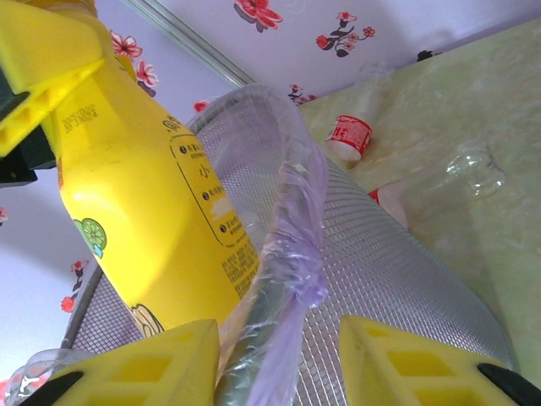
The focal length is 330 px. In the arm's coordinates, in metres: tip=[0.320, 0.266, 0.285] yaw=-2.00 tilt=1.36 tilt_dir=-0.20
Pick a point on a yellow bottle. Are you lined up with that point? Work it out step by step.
Yellow bottle: pixel (145, 199)
Spot straight below the gripper: (279, 332)
Gap right in the image ≈ -0.032 m
Gap up in the image ≈ 0.053 m
Image right, in the arm's axes = (cos(yaw), sin(yaw)) = (cos(-2.00), sin(-2.00)) = (-0.416, -0.909)
Image up, in the arm's axes = (-sin(yaw), cos(yaw)) = (0.909, -0.416)
Move = gap right × image right + gap up × image up = -0.032 × (-0.416, -0.909) + 0.053 × (0.909, -0.416) = (0.061, 0.007) m
Goal = tip + move = (0.320, 0.266) + (0.061, 0.007) = (0.381, 0.273) m
Length of the move = √(0.061² + 0.007²) = 0.061 m
Lined up (within 0.02 m)? 0.061 ≥ 0.02, so no
